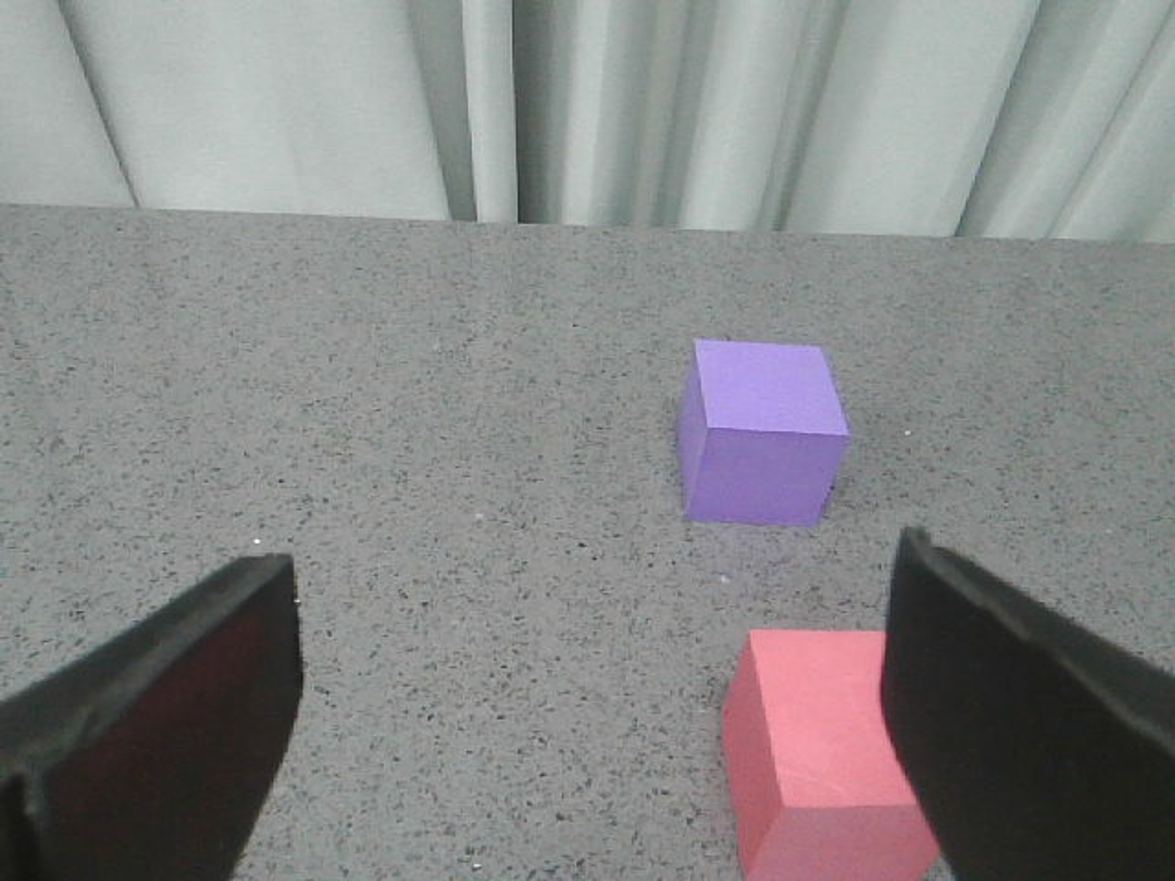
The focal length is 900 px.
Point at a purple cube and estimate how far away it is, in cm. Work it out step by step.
Position in the image: (760, 423)
Edge pixels: (758, 521), (768, 344)
Span in pixels = √((768 − 758)² + (521 − 344)²) = 177 px
Real span ≈ 8.2 cm
Distance from the camera = focal length × real span ÷ span in pixels = 900 × 8.2 ÷ 177 = 41.7 cm
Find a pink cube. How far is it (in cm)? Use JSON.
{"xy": [827, 808], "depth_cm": 26.0}
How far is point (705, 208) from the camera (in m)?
0.613
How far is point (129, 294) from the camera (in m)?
0.510
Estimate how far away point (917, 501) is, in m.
0.435
